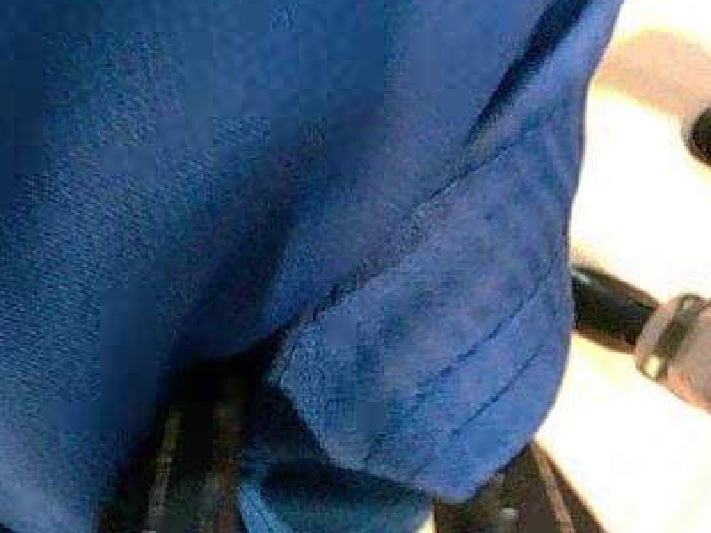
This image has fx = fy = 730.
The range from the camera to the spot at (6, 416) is 8.2cm.
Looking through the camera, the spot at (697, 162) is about 65.7cm away.
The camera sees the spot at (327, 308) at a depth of 8.4cm.
